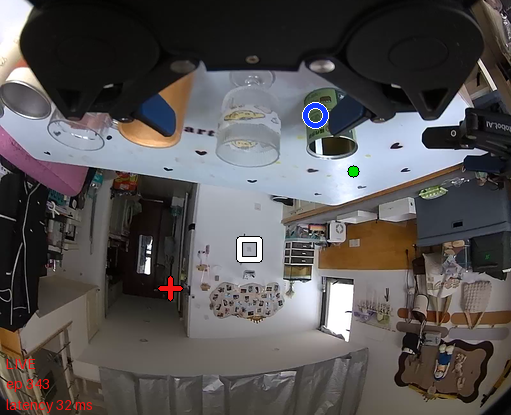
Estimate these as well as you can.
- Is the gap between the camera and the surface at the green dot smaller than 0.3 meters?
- no
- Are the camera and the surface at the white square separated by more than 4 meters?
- no
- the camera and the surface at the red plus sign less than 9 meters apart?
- yes
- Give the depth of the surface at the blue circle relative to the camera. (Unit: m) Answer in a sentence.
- The distance between the lens and the surface at the blue circle is 0.301 meters.
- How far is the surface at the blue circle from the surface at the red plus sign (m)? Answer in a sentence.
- The segment joining the surface at the blue circle and the surface at the red plus sign has a length of 4.433 meters.
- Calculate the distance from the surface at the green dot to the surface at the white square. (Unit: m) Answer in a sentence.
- In the real scene, the surface at the green dot and the surface at the white square are separated by 2.271 meters, point to point.
